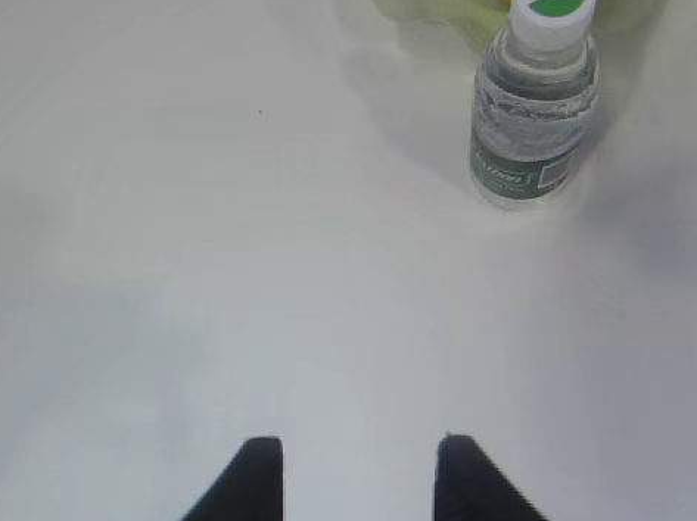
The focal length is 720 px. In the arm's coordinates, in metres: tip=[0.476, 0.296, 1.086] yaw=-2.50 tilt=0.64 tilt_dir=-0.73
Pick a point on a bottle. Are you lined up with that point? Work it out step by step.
Bottle: pixel (538, 72)
Spot straight below the gripper: (424, 491)
Gap right in the picture ≈ 0.056 m
Gap up in the picture ≈ 0.174 m
Picture right, in the arm's axes = (cos(yaw), sin(yaw)) = (cos(-2.50), sin(-2.50)) = (-0.801, -0.598)
Picture up, in the arm's axes = (-sin(yaw), cos(yaw)) = (0.598, -0.801)
Move = gap right × picture right + gap up × picture up = 0.056 × (-0.801, -0.598) + 0.174 × (0.598, -0.801) = (0.059, -0.173) m
New position = tip + move = (0.476, 0.296) + (0.059, -0.173) = (0.535, 0.123) m
Length of the move = √(0.059² + (-0.173)²) = 0.183 m
Lined up (within 0.02 m)? 0.183 ≥ 0.02, so no
